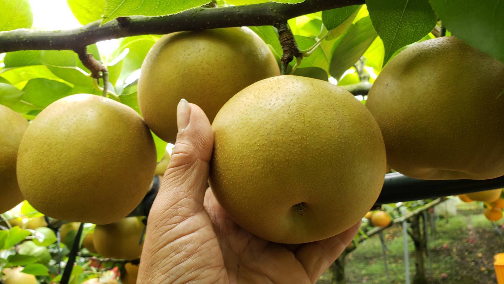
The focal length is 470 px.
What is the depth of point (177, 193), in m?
0.294
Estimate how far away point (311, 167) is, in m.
0.228
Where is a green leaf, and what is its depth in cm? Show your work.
Location: (352, 47)
Opposite edges: (331, 75), (370, 20)
Apparent size = sqrt((370 - 331)^2 + (75 - 20)^2) = 67 px
Real size: about 5.0 cm
Depth = focal length * real size / apparent size = 470 * 5.0 / 67 = 35.1 cm
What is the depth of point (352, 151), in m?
0.233
